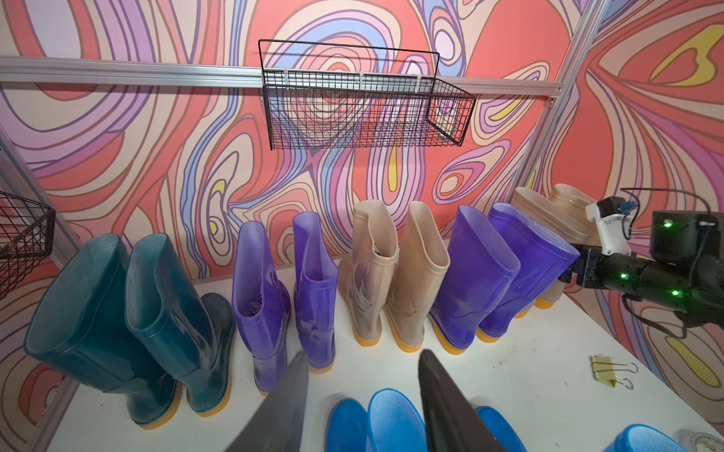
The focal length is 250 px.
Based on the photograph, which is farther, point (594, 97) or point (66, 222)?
point (594, 97)

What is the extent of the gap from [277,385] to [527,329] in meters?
0.711

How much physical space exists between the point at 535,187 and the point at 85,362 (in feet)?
3.443

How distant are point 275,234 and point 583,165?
85.5cm

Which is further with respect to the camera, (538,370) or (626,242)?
(538,370)

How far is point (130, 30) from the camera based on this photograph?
40.9 cm

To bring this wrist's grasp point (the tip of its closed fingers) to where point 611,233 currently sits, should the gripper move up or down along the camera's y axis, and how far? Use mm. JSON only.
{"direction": "up", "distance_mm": 32}

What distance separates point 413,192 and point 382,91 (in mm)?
311

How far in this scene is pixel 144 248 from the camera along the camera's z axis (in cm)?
35.0

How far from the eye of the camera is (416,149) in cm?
69.8

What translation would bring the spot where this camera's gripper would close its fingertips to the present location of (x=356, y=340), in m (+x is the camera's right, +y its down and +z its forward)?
(-0.015, 0.194, 0.464)

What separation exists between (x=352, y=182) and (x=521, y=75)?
523 mm

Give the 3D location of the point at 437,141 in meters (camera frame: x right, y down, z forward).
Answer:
(0.206, -0.209, 0.699)

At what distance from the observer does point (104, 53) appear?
1.348ft

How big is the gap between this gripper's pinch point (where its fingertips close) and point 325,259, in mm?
264

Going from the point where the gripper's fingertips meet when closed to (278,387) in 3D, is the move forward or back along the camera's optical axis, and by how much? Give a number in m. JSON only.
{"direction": "back", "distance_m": 0.021}

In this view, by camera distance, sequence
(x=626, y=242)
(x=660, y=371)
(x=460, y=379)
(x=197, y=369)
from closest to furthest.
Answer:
(x=197, y=369), (x=626, y=242), (x=460, y=379), (x=660, y=371)

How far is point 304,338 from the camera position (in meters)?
0.461

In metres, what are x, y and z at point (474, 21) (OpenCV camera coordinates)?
(0.251, -0.426, 0.571)

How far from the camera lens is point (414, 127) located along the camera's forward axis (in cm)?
65.8

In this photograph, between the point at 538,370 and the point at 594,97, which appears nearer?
the point at 538,370

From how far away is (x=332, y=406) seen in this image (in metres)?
0.458

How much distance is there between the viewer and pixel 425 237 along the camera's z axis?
428 mm

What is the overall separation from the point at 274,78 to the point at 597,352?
2.902ft

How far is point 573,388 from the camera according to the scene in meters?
0.513

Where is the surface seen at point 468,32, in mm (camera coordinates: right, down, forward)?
(242, -408, 581)

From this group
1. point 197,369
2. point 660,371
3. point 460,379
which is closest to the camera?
point 197,369
